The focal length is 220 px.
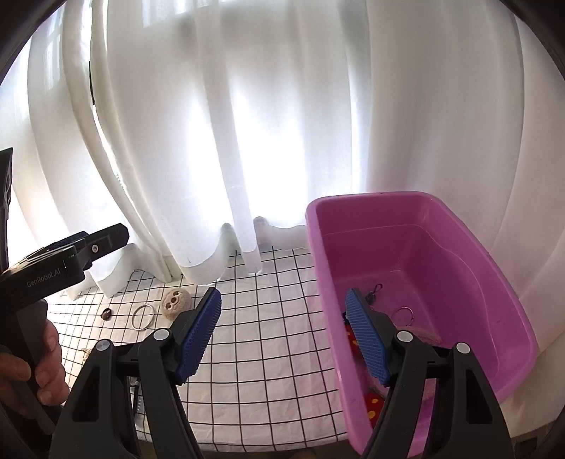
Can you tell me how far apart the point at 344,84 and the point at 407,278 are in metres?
0.393

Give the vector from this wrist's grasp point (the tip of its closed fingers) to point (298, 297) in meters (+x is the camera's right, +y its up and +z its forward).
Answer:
(0.028, -0.074, 0.293)

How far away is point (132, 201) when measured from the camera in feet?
1.157

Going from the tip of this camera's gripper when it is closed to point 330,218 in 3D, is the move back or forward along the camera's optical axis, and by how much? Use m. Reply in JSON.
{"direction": "forward", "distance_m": 0.221}

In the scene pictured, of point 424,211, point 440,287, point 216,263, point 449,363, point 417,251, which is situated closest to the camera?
point 449,363

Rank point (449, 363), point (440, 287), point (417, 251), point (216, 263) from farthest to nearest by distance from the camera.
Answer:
point (216, 263)
point (417, 251)
point (440, 287)
point (449, 363)

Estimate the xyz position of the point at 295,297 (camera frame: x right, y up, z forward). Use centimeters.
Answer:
(2.3, -11.2, 42.1)

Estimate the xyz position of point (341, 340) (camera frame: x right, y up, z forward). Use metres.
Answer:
(0.048, -0.083, 0.163)

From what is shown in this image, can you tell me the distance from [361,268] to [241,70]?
0.431m

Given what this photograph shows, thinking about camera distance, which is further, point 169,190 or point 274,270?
point 274,270

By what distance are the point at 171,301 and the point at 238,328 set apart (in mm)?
150

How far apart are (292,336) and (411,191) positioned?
1.107ft

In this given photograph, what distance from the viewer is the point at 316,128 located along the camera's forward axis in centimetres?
31.0

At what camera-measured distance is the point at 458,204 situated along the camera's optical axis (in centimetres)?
26.9

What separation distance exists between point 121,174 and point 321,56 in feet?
1.314

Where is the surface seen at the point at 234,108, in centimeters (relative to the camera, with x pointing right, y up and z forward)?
(-8.2, 22.3, 30.9)

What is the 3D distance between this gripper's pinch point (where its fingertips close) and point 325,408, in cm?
25.5

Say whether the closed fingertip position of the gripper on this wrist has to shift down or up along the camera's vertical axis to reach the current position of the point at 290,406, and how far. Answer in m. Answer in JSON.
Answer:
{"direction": "down", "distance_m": 0.214}

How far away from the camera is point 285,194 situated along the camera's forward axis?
16.86 inches

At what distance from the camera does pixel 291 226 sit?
48.1 centimetres

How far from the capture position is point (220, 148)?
1.015 ft

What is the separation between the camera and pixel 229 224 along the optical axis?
49.2 cm

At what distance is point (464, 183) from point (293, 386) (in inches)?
16.34

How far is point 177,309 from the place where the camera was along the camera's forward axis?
38.2cm

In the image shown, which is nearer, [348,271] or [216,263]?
[348,271]

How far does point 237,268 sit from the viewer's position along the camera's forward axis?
495 mm

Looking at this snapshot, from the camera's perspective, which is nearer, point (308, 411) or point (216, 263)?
point (308, 411)
